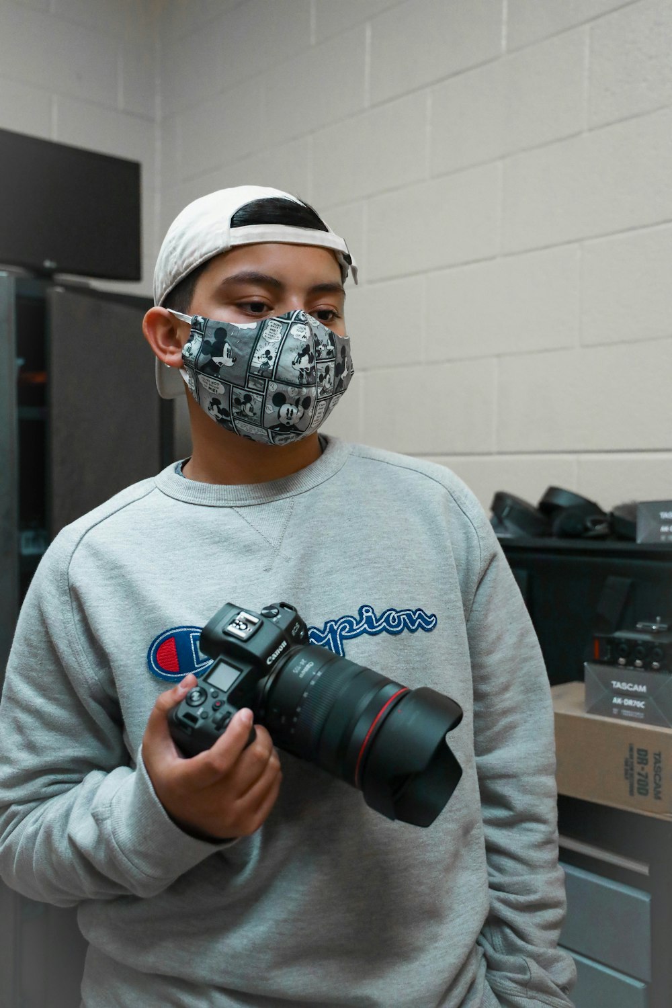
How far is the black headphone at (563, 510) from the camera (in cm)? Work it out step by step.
Edges: (490, 510), (636, 514)
Actual span across the view ≈ 27.9 cm
Span in the image = √((636 − 490)² + (514 − 510)²) = 146 px
Focal length ≈ 800 px
Distance = focal length × actual span / span in the image = 800 × 27.9 / 146 = 152.9 cm
